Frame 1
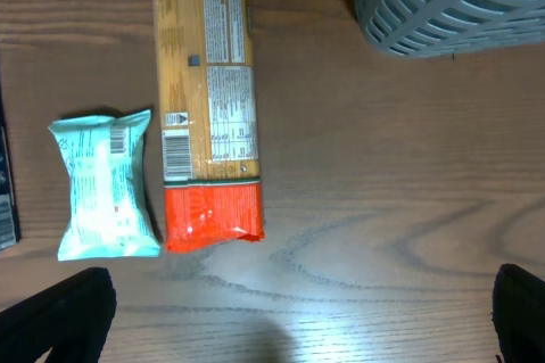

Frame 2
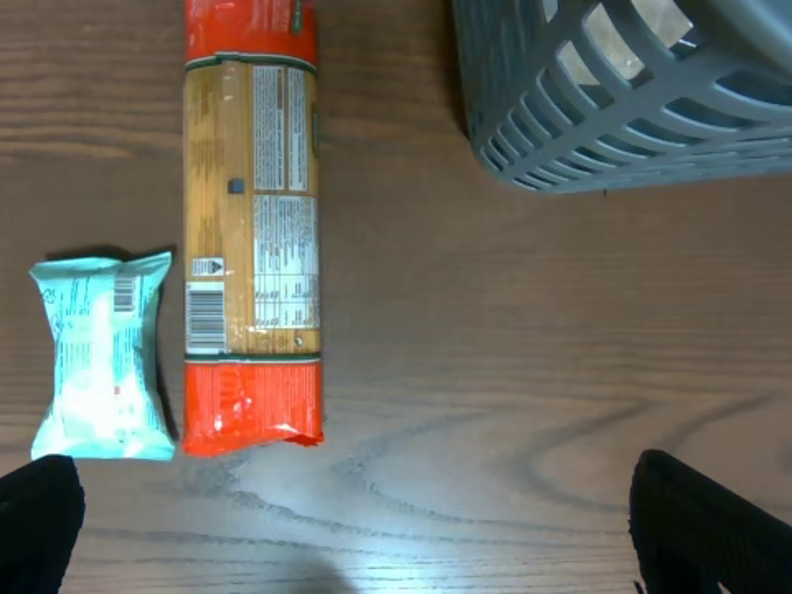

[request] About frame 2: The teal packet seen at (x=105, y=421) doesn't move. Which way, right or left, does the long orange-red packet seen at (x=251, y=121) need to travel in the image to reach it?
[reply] left
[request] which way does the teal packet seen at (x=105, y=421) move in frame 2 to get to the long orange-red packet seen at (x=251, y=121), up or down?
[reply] up
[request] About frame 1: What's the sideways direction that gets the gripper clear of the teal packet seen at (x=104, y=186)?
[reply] right
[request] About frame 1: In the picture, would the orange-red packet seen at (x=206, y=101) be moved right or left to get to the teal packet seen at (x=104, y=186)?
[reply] left
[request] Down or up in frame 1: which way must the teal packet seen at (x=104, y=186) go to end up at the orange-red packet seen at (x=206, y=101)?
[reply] up
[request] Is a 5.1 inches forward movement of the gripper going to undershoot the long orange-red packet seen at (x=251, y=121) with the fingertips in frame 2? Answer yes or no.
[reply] Yes.
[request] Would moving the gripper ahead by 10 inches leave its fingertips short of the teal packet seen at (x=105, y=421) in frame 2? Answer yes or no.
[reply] No.
